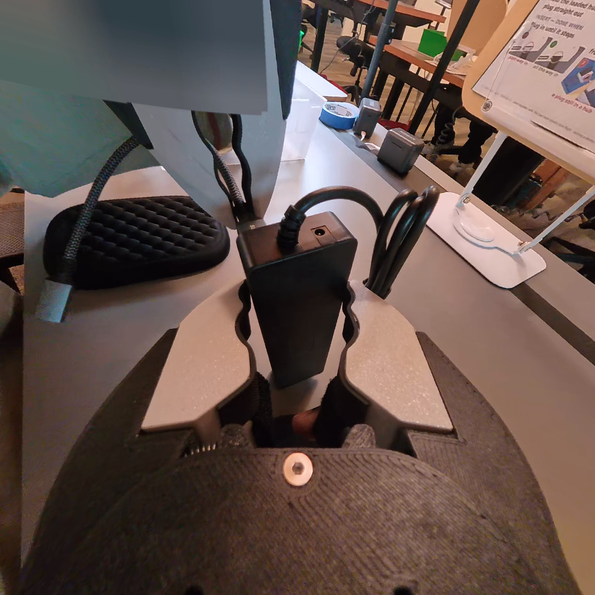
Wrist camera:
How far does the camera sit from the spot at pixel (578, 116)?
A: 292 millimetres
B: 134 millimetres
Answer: A: 292 millimetres
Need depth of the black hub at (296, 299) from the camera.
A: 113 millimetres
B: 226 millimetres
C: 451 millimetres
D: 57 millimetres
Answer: A: 113 millimetres
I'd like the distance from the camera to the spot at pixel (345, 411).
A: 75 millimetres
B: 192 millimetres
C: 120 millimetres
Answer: A: 75 millimetres
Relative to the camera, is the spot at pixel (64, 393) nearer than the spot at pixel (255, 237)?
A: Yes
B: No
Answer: B: No
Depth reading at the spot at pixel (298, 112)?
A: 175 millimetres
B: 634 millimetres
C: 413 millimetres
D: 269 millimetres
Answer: C: 413 millimetres
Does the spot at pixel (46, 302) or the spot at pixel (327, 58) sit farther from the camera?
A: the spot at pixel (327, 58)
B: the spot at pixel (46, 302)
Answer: A: the spot at pixel (327, 58)
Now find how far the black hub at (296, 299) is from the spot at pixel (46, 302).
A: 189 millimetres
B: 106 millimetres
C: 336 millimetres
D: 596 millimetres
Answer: A: 189 millimetres
